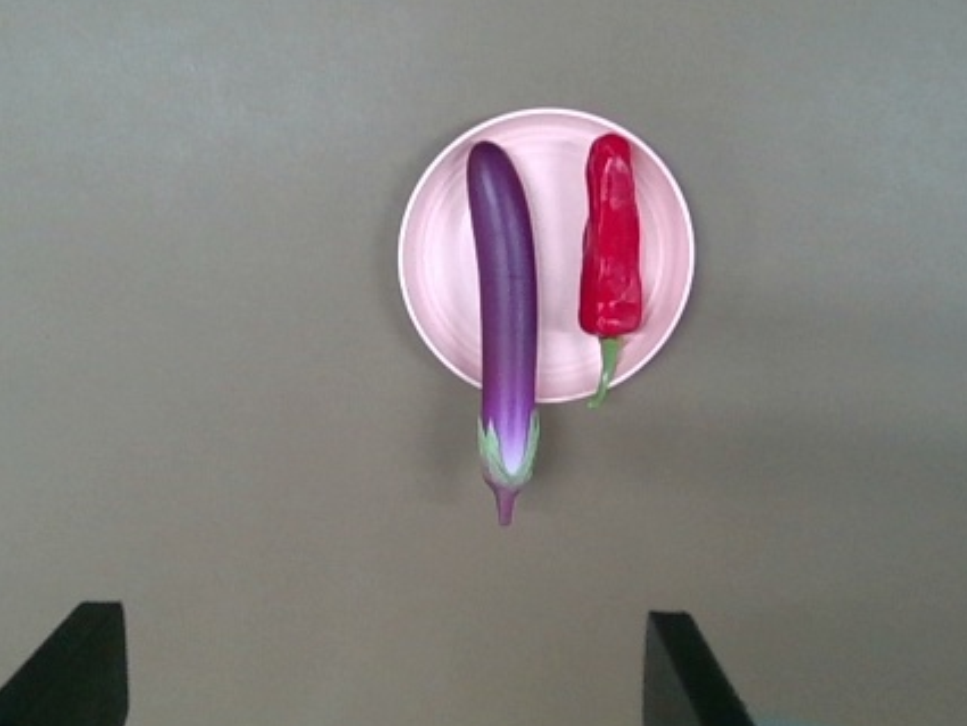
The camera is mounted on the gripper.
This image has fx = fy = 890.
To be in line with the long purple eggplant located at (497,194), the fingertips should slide 4.5 cm to the right.
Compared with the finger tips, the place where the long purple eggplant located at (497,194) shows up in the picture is higher.
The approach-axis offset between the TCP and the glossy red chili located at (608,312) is 41.4 cm.
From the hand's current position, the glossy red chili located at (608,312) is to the right.
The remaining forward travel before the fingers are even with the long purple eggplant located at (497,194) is 41.5 cm.
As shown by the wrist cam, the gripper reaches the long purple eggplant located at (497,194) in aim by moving up.
